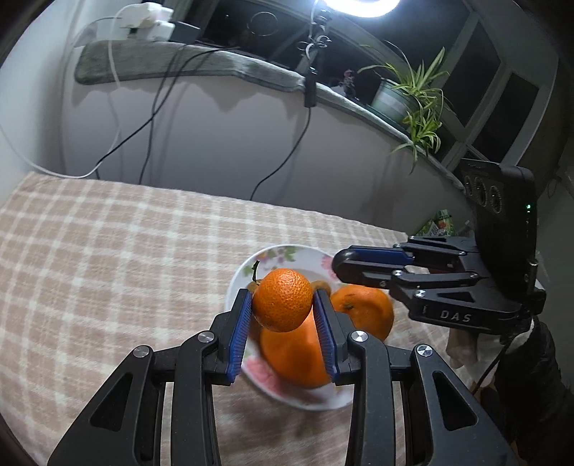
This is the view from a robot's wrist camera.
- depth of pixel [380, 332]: 17.6 centimeters
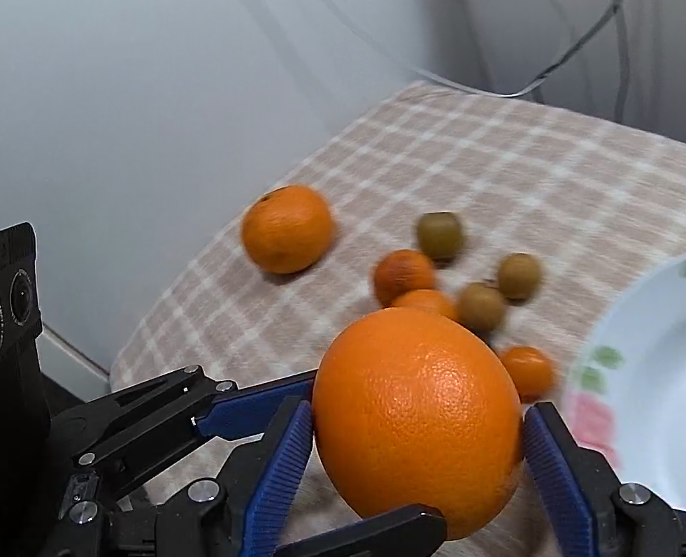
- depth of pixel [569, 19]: 37.6 centimeters
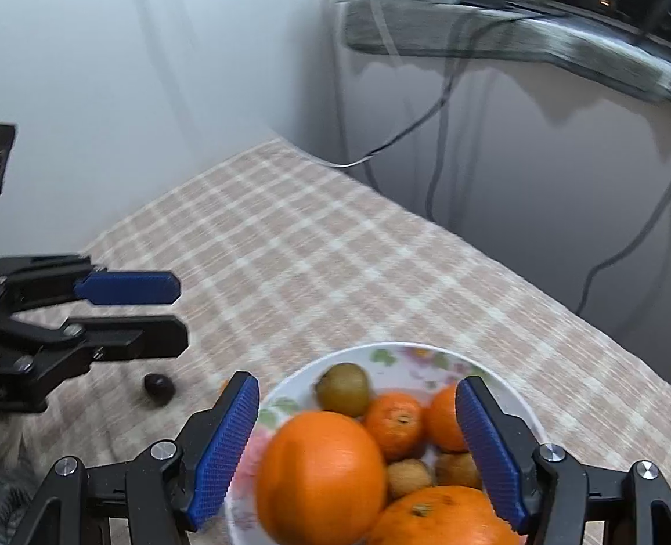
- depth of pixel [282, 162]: 45.4 centimeters
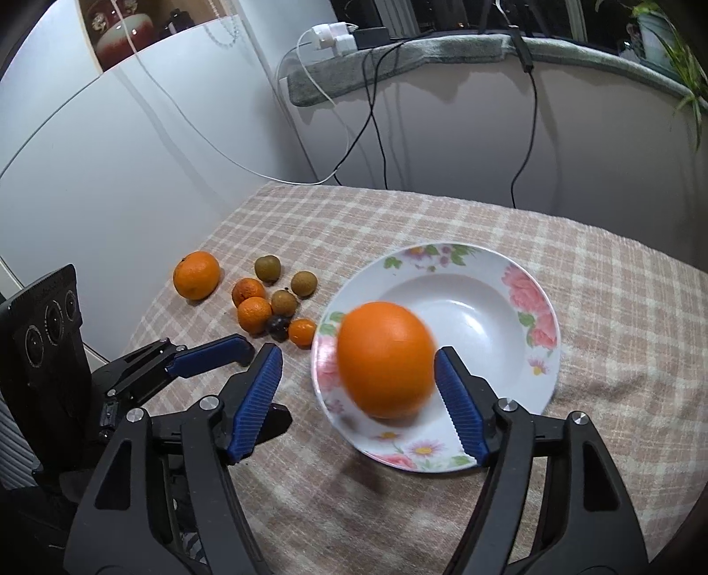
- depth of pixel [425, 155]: 45.0 centimeters
